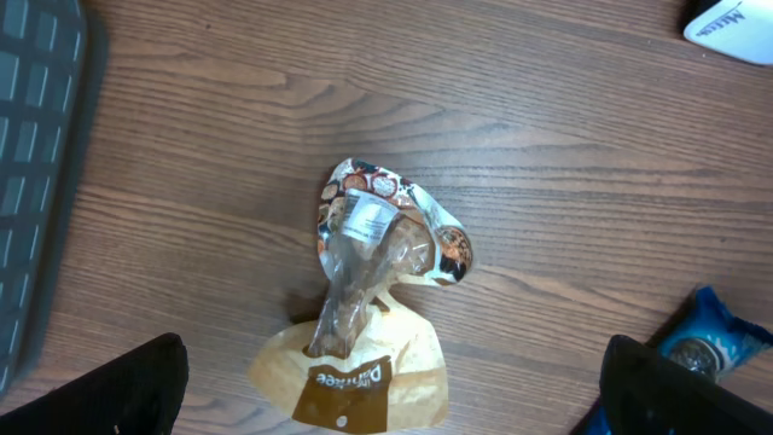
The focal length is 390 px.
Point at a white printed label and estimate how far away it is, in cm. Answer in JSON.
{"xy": [368, 215], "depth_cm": 28.9}
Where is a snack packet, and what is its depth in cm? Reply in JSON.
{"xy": [347, 370], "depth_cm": 28.9}
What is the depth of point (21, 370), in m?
0.333
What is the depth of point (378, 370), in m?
0.295
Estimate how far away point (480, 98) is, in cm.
32.3
